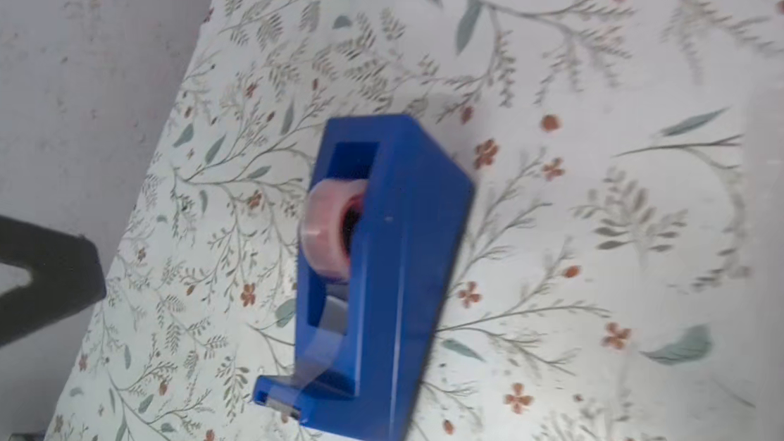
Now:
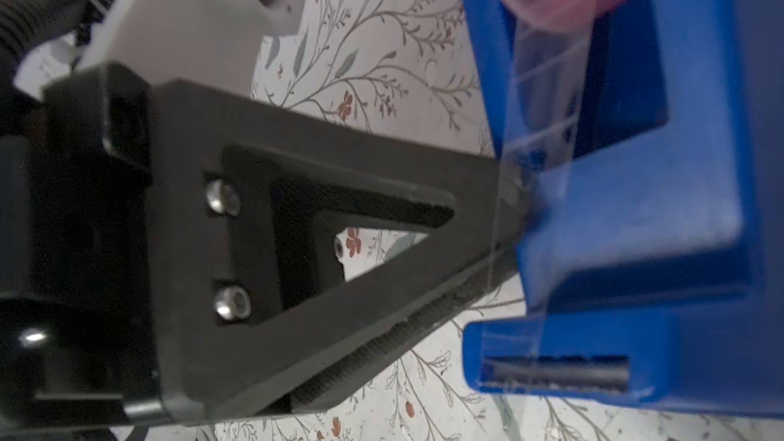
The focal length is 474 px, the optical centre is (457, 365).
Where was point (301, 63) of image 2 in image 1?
[214, 155]
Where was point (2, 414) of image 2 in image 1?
moved
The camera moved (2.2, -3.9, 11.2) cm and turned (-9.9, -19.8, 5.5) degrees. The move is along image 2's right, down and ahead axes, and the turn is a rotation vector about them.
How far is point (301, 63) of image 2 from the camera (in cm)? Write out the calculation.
In image 1: (214, 155)
Lens distortion: small, but non-square pixels can throw off triangulation
Depth by eye ~ 33.1 cm
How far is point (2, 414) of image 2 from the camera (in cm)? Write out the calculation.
In image 1: it moved, so can't triangulate
Depth by eye ~ 7.8 cm
